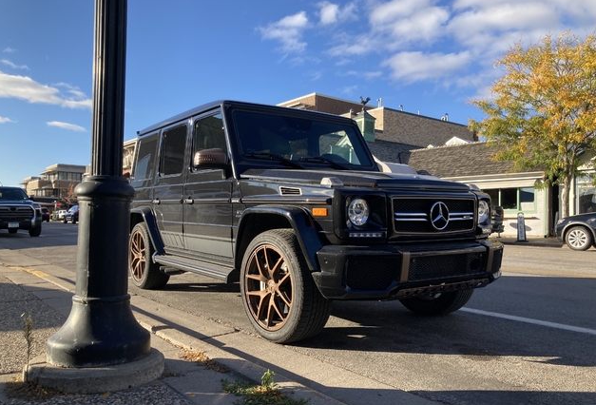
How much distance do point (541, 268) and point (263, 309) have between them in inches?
271

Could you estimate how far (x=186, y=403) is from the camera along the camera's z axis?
107 inches

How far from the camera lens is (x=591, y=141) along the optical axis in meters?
18.0

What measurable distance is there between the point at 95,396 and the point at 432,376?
214 cm

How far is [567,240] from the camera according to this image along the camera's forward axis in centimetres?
1449

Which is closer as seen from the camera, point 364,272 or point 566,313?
point 364,272

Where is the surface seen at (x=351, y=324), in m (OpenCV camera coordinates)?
(0.51, 1.18, 4.97)

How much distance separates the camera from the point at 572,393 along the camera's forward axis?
10.6ft

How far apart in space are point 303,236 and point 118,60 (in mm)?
1732

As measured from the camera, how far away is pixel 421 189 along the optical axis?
13.4 ft

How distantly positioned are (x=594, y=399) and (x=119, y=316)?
115 inches

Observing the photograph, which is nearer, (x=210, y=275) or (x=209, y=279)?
(x=210, y=275)

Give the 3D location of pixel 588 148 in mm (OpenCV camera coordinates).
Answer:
(10653, -1967, 18850)

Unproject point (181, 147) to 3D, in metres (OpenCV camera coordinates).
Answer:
(-1.37, -0.64, 6.02)

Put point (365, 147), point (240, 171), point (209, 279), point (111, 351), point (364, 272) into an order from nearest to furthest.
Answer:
point (111, 351)
point (364, 272)
point (240, 171)
point (365, 147)
point (209, 279)

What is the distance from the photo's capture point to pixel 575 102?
17351 millimetres

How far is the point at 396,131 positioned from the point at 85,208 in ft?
133

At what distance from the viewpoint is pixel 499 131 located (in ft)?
64.2

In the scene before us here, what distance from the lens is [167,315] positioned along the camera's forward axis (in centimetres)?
504

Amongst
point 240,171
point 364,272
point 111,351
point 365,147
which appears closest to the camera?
point 111,351

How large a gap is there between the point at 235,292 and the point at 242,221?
237 centimetres

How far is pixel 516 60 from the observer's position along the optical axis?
62.5 ft
